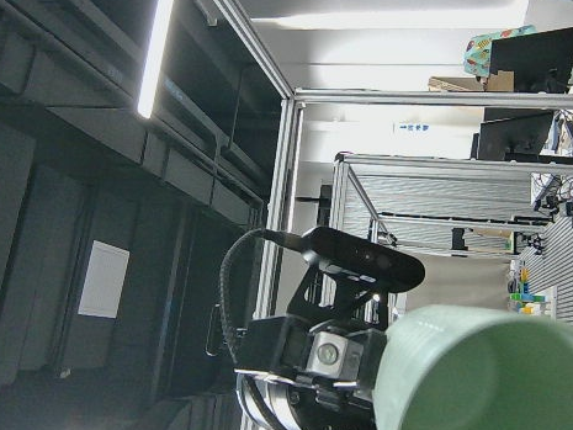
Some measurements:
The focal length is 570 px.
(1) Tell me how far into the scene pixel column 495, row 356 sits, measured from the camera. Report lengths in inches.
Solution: It's roughly 9.2 in from the lens.
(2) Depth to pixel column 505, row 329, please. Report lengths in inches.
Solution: I'd estimate 8.6 in.
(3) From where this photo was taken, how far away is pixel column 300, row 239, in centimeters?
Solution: That's 39.7 cm.
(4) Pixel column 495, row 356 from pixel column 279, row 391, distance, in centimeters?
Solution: About 13.4 cm, straight-line.
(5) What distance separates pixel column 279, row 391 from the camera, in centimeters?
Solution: 32.4 cm, roughly.
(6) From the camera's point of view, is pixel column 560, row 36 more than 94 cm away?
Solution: yep
